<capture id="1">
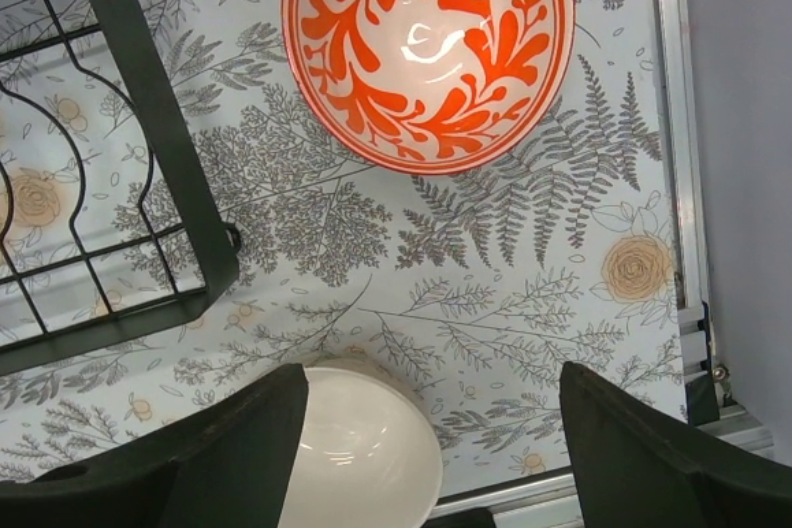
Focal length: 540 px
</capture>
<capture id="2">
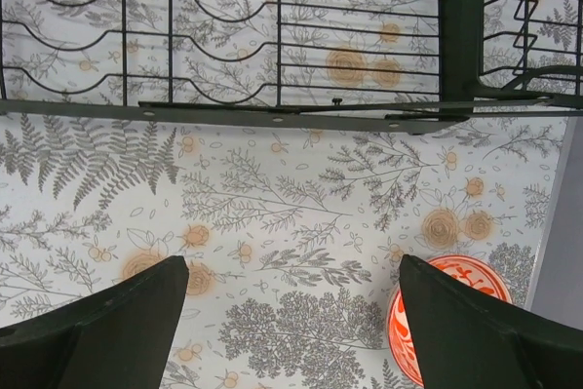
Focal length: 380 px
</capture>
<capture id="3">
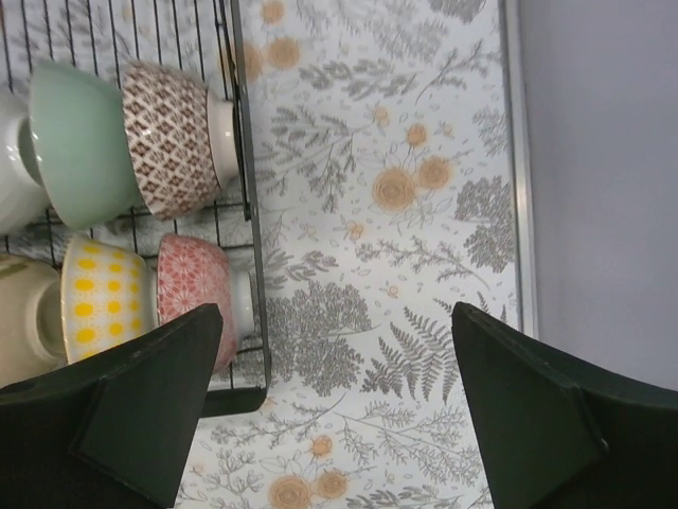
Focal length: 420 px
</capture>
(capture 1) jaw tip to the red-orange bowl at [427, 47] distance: 0.174 m
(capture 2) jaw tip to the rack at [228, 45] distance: 0.266 m
